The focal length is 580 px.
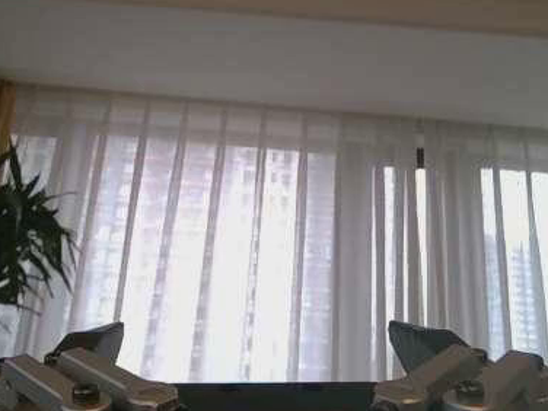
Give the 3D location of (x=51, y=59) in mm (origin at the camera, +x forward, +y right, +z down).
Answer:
(2263, -904, -597)

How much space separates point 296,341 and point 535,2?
154.1cm

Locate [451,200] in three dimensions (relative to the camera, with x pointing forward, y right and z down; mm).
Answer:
(2729, 814, -25)

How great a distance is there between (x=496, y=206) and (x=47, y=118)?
2.142m

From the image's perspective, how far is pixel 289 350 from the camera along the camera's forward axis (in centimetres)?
241.7

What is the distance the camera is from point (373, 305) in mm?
2521

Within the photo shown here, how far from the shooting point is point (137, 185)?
8.471ft

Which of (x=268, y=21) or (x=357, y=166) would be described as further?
(x=357, y=166)

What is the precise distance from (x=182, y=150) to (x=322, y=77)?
746 millimetres

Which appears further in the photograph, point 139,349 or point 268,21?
point 139,349

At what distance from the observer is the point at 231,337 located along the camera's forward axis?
241.1cm

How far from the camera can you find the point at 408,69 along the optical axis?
2.208 m

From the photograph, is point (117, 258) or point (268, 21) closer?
point (268, 21)

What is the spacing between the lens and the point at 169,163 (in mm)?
2634

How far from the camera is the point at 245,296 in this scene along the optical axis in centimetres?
247.1

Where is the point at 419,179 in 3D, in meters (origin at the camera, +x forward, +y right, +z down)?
(2.751, 0.674, -0.121)

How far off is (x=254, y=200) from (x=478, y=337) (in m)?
1.102

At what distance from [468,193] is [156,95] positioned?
153.4cm

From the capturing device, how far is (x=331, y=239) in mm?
2592

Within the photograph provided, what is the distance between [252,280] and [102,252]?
26.35 inches

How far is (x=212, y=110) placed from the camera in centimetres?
273.4
